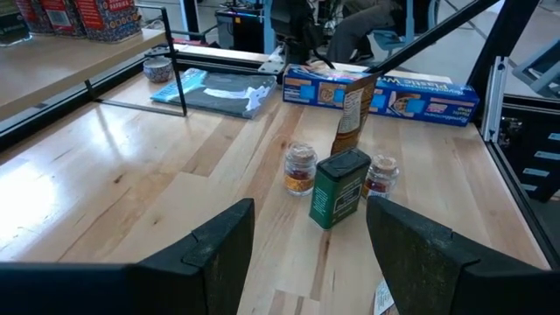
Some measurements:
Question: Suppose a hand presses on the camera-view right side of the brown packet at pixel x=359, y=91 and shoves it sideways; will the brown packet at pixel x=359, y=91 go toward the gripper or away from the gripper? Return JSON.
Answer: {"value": "toward the gripper"}

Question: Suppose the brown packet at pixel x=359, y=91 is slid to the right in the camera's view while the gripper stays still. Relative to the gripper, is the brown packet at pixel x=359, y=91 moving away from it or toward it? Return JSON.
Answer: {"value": "away from it"}

